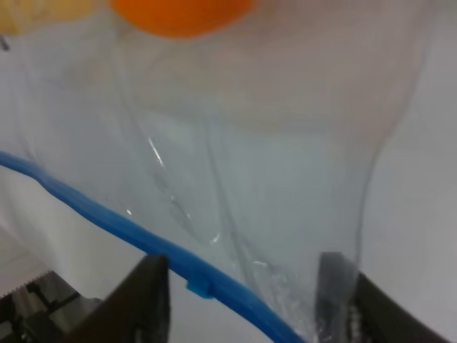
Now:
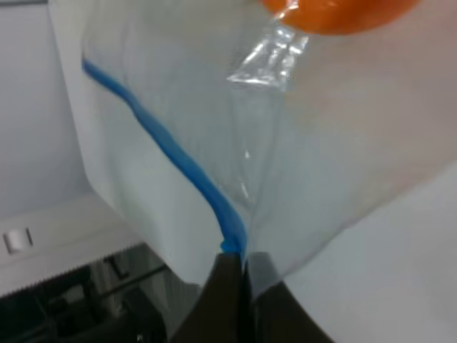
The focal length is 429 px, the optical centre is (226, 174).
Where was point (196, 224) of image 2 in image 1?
[85, 239]
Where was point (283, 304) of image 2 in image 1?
on the gripper
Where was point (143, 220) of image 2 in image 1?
[38, 243]
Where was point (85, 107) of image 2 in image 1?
out of view
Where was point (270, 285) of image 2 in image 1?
on the gripper
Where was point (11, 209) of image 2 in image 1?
out of view
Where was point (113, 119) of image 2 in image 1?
out of view
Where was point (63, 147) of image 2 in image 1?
out of view
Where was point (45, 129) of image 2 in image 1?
out of view
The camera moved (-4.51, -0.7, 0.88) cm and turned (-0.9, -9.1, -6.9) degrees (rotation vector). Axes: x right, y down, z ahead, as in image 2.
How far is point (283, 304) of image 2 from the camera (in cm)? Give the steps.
In image 1: it moves with the camera, so can't triangulate
Depth ≈ 8.9 cm
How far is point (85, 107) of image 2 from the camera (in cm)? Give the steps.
In image 1: out of view, so can't triangulate
Depth ≈ 63.9 cm
